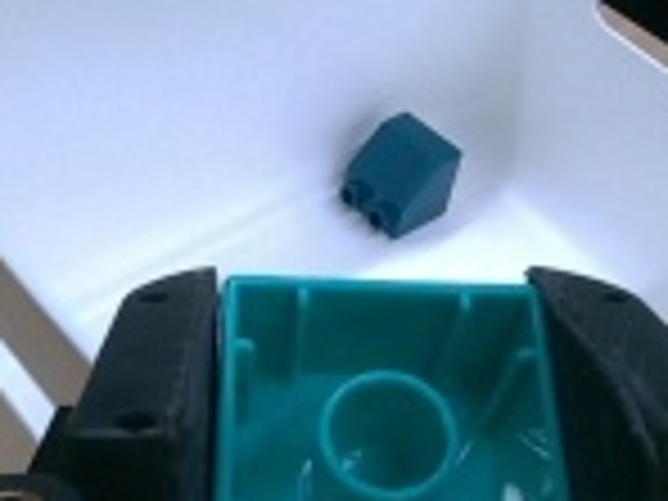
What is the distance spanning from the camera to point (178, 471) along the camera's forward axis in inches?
2.86

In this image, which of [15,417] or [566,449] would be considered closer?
[566,449]

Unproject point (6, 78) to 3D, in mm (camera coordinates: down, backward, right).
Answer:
(-45, -253, -86)

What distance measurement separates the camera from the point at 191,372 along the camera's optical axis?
0.269ft

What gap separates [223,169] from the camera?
35.1 centimetres

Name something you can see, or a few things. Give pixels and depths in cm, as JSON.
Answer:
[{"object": "teal brick", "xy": [390, 458], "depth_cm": 10.0}]

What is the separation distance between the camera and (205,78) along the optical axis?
314mm

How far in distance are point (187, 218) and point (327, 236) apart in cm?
5.7

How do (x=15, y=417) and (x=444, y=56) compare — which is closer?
(x=15, y=417)

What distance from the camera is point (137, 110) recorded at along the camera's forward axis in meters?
0.299

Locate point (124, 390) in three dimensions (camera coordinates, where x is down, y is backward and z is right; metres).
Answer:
(0.011, -0.078, -0.017)

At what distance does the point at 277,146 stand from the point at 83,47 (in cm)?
11.0

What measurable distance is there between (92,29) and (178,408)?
0.690 ft

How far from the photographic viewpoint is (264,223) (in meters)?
0.372

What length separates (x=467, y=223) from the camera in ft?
1.306

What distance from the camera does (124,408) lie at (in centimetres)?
7.5

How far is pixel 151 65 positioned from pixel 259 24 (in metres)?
0.043
